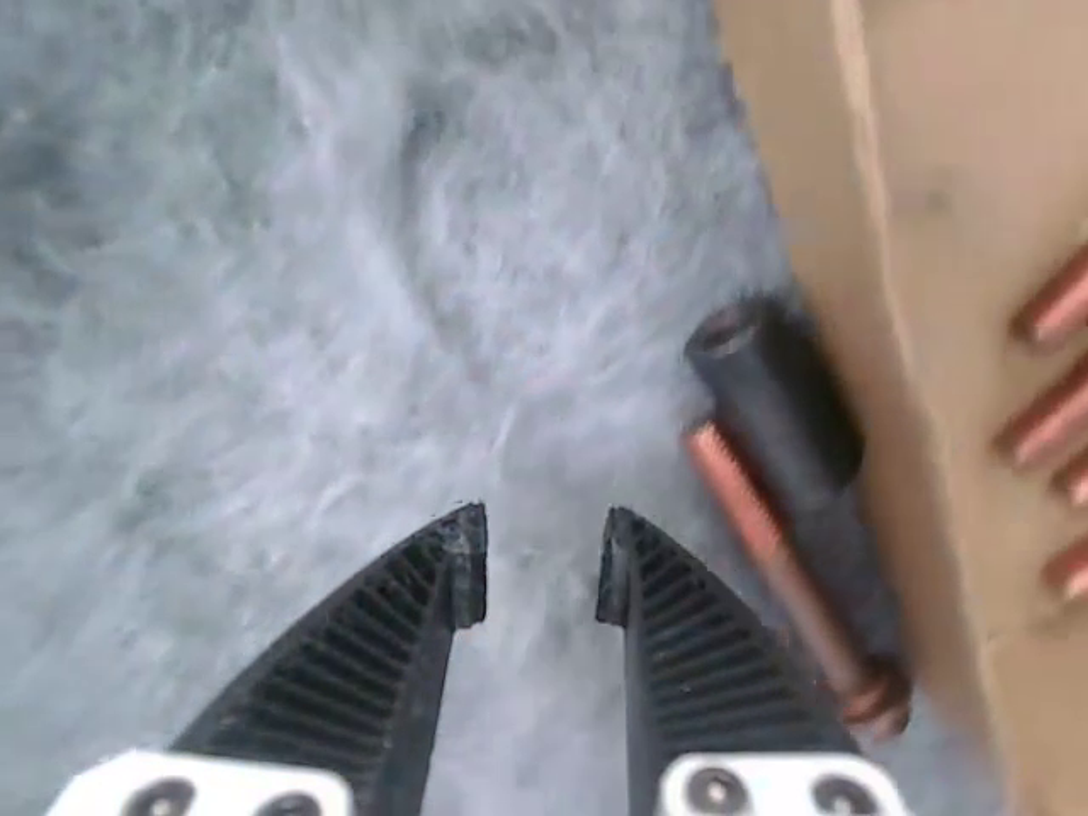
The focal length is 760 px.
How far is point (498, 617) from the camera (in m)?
0.151
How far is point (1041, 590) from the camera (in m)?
0.163
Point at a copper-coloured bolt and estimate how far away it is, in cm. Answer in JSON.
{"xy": [1056, 417], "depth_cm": 14.6}
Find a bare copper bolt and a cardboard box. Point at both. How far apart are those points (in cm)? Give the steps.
Bare copper bolt: at (871, 687), depth ≈ 15.3 cm
Cardboard box: at (920, 126), depth ≈ 13.9 cm
Difference across the image ≈ 10.6 cm
Depth difference = 15.3 - 13.9 = 1.4 cm
Straight-line distance = sqrt(difference across the image^2 + depth difference^2) = sqrt(10.6^2 + 1.4^2) = 10.7 cm
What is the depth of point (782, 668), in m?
0.093
